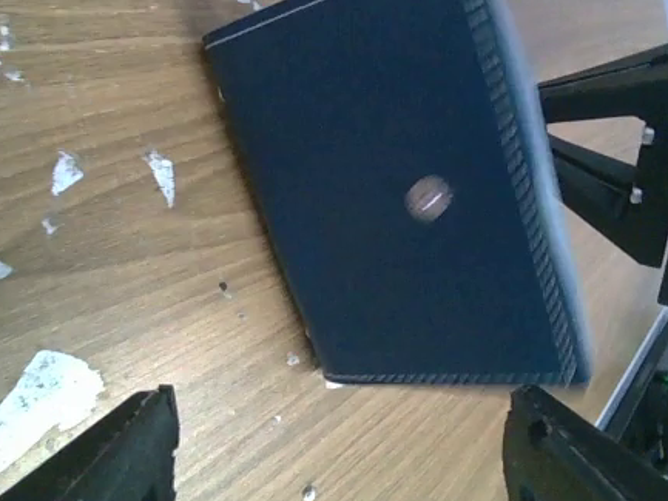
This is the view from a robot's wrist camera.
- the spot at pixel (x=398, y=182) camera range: 14.3 centimetres
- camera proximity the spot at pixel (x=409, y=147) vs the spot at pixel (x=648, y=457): the spot at pixel (x=409, y=147)
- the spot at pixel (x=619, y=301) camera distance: 40.1 centimetres
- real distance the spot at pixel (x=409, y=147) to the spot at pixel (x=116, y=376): 8.5 centimetres
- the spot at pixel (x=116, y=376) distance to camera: 14.0 centimetres
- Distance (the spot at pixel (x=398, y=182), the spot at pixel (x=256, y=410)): 7.6 centimetres
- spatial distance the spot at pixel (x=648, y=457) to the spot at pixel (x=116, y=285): 37.9 centimetres
